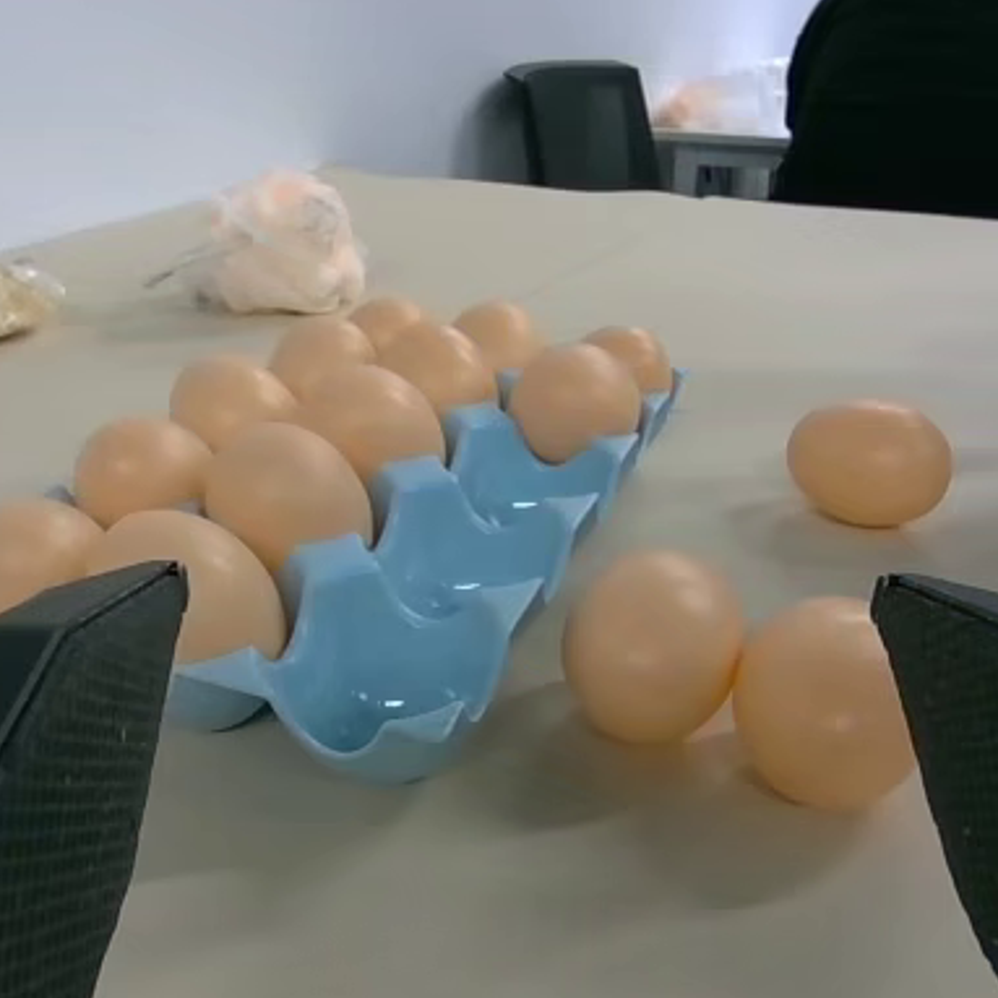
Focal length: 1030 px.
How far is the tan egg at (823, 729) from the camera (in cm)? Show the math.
Actual span: about 4.0 cm
Opposite edges: (785, 614), (851, 809)
Span in pixels = sqrt((851 - 785)^2 + (809 - 614)^2) = 206 px
Distance = focal length * actual span / span in pixels = 1030 * 4.0 / 206 = 20.0 cm
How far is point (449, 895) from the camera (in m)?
0.189
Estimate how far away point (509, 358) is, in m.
0.378
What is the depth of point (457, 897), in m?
0.188
